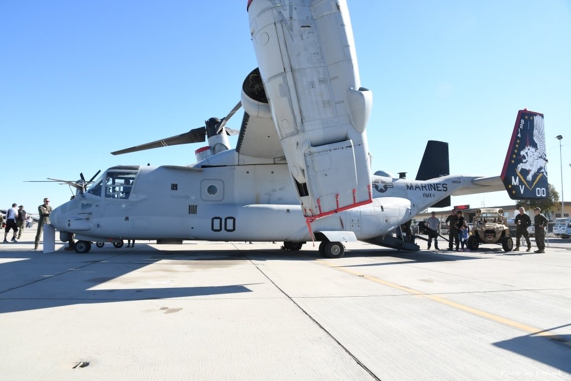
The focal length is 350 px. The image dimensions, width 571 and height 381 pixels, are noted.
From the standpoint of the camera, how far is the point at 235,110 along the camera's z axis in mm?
12750

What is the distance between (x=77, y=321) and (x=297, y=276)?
3.84m

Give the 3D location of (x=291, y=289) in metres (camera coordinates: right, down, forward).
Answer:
(0.10, 1.48, 5.24)

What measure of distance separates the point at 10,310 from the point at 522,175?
13.9 meters

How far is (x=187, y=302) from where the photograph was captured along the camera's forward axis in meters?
4.31

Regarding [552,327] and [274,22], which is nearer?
[552,327]

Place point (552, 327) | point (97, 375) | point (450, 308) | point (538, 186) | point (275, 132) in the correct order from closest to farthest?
1. point (97, 375)
2. point (552, 327)
3. point (450, 308)
4. point (275, 132)
5. point (538, 186)

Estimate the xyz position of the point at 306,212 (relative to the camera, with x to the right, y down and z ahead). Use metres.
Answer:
(0.44, 0.46, 7.22)

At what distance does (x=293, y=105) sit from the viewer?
266 inches

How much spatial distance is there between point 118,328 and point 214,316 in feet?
3.01

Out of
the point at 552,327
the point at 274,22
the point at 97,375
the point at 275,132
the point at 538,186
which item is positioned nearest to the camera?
the point at 97,375

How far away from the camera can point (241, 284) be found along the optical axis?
5.57 m

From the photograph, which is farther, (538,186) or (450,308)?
(538,186)

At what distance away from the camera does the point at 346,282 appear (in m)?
5.91

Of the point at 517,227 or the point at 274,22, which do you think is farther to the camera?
the point at 517,227

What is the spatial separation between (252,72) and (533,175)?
1050cm

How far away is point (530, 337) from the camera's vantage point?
307 centimetres

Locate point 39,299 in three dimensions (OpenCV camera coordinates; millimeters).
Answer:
(-2999, 1332, 4246)

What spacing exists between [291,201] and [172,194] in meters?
3.88

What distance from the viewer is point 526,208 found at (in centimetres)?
4722

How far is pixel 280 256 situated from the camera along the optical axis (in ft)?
35.5

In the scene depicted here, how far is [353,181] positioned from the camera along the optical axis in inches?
273

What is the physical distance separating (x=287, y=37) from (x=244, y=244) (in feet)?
39.8
